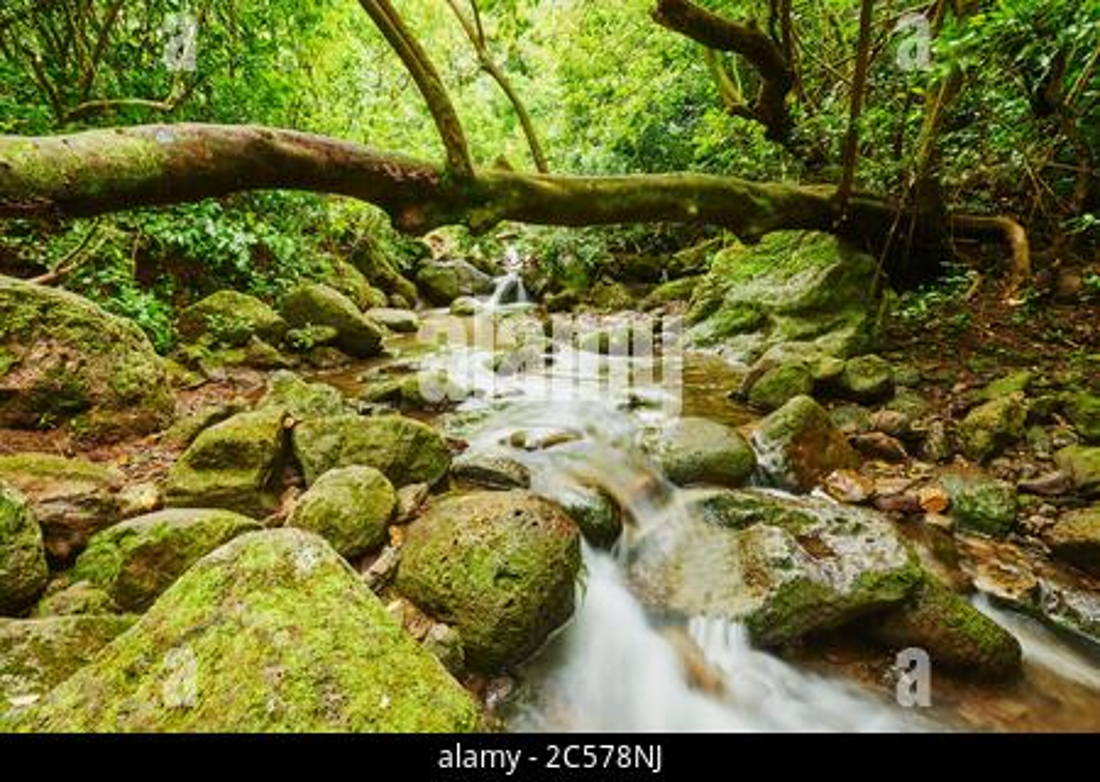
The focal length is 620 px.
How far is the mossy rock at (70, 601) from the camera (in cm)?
269.3
